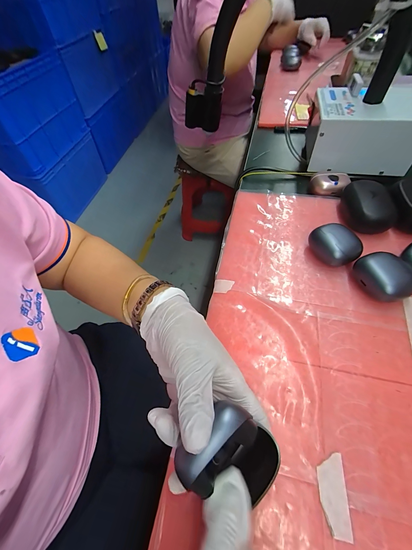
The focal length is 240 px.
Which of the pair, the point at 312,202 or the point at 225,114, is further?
the point at 225,114

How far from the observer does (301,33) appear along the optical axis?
761 mm

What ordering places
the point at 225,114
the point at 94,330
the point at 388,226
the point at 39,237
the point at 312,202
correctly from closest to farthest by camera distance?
the point at 39,237, the point at 388,226, the point at 312,202, the point at 94,330, the point at 225,114

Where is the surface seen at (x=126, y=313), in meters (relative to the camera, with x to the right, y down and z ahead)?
(-0.082, 0.040, 0.245)

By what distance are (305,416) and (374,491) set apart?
0.061m

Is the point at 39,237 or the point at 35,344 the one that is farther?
the point at 39,237

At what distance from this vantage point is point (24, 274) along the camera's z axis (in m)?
0.224

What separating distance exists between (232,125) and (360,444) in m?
0.972

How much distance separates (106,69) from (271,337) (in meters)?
1.967

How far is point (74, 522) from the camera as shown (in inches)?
11.71

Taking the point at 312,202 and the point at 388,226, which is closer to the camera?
the point at 388,226

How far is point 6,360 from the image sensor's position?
0.599 ft

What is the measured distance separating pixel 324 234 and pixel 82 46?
1791 millimetres

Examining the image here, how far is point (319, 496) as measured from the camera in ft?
0.566

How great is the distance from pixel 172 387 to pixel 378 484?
0.170 meters

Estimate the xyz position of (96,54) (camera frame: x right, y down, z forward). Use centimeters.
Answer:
(-65.0, -130.7, 140.1)

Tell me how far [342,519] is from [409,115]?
0.461m

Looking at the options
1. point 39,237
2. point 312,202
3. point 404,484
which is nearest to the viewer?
point 404,484

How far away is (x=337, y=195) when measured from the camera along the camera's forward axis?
0.362m

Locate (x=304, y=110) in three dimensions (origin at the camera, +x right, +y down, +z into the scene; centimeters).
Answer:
(23.4, -39.1, 56.3)

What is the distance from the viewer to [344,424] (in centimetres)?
19.6

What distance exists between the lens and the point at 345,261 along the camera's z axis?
0.278 m

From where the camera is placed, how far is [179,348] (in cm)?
17.7
